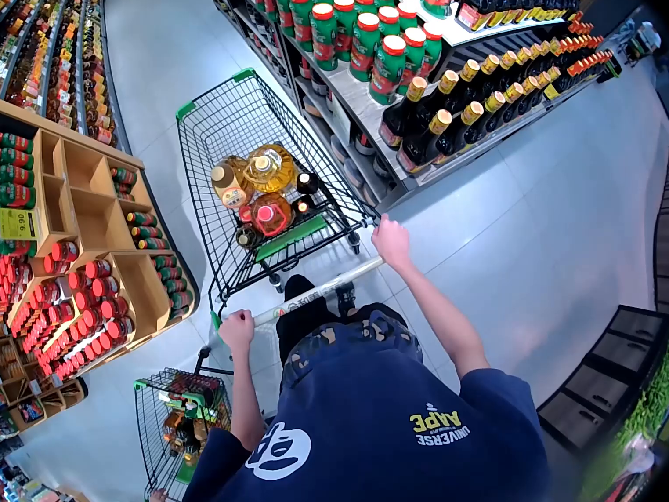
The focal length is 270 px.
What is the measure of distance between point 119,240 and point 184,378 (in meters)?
0.789

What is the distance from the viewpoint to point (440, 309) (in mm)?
453

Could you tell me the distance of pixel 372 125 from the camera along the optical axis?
2.355 ft

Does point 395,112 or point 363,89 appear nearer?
point 395,112

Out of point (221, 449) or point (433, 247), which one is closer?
point (221, 449)

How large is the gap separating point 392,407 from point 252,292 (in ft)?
5.247

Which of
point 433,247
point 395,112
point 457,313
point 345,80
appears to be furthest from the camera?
point 433,247

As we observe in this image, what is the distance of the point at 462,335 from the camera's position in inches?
15.91

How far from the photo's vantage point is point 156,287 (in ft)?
3.858

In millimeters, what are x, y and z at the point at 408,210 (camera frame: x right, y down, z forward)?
(425, -228, 1498)

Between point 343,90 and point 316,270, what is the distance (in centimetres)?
108.1

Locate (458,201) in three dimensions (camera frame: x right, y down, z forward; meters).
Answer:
(0.781, -0.301, 1.555)

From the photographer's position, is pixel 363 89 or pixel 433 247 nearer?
pixel 363 89

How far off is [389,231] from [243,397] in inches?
19.36

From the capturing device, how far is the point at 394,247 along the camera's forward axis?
59.0cm

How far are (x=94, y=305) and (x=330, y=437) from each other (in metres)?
1.174

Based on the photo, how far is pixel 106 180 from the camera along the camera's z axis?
3.550 ft

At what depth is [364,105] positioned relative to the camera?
71.2 centimetres

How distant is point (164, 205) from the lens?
5.153 feet

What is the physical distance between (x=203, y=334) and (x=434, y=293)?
62.29 inches

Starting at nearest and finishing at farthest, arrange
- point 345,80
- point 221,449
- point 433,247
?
point 221,449 → point 345,80 → point 433,247

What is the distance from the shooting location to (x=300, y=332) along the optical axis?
78.0cm

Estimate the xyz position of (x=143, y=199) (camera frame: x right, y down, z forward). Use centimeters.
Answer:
(-132.1, -36.3, 152.5)
